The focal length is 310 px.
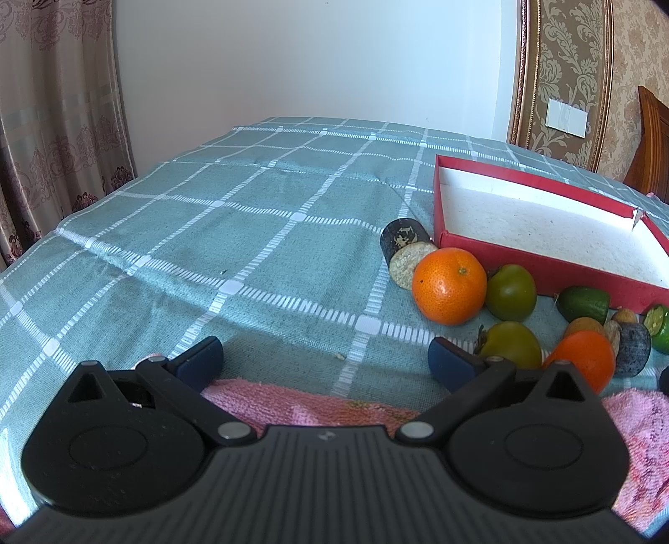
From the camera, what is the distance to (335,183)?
12.58 inches

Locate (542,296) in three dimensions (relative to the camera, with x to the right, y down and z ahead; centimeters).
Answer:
(14.9, 2.2, 17.5)

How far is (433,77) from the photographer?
70.3cm

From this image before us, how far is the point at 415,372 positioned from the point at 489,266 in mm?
83

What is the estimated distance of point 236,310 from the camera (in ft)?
0.562

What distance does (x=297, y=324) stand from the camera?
0.163 meters

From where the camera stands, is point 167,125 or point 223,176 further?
point 167,125

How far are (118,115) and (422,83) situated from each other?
92.2 cm

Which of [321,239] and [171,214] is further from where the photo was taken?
[171,214]

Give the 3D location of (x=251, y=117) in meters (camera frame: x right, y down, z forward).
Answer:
(-0.211, -0.419, 0.801)

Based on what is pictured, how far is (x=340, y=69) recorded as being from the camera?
0.715 metres

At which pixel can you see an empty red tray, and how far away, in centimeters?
[544, 268], 16.1 centimeters

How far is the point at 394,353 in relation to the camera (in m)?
0.147

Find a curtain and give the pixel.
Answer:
(54,126)

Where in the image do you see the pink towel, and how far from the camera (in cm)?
(318, 402), 11.4 cm

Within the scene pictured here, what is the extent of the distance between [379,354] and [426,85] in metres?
0.821

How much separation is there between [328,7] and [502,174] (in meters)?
0.682

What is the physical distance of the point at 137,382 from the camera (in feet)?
0.264

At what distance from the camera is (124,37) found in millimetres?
619

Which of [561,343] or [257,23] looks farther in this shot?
[257,23]
